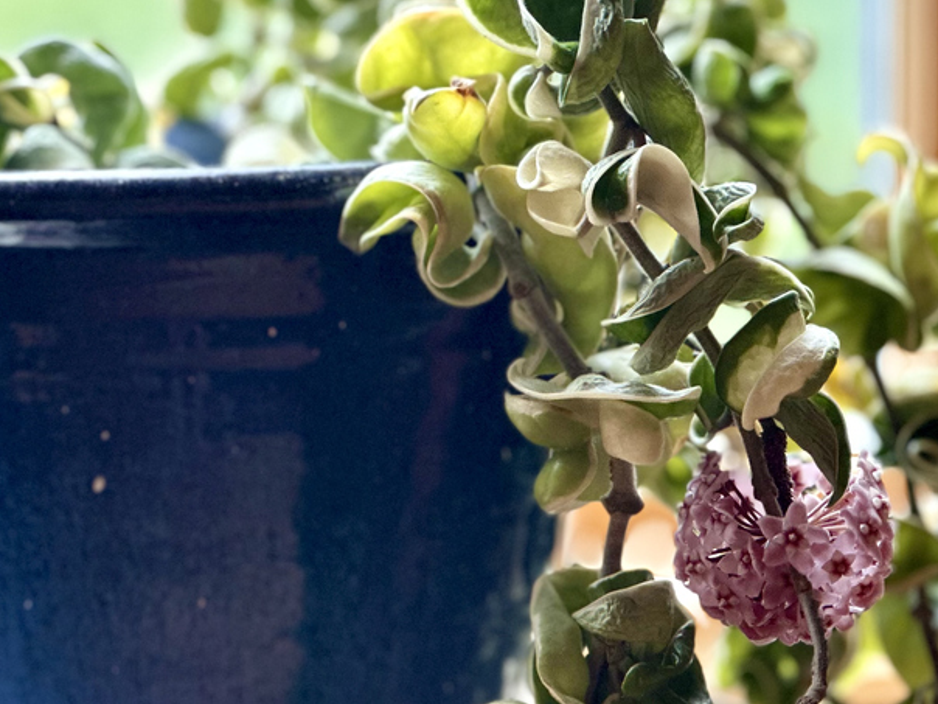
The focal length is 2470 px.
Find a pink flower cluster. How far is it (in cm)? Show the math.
Pixel: (785, 550)
Edge pixels: (677, 552), (895, 544)
Apparent size = √((895 - 677)² + (552 - 544)²) = 218 px
Actual size ≈ 4.5 cm
Distance from the camera = focal length · actual size / apparent size = 2470 · 4.5 / 218 = 51.0 cm
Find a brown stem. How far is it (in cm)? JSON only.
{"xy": [612, 552], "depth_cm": 56.0}
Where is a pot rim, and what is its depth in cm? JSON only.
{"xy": [84, 190], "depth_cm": 58.0}
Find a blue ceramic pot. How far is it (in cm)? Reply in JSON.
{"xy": [165, 524], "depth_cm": 60.8}
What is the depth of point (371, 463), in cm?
61.3
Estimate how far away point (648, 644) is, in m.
0.54
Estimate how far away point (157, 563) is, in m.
0.61
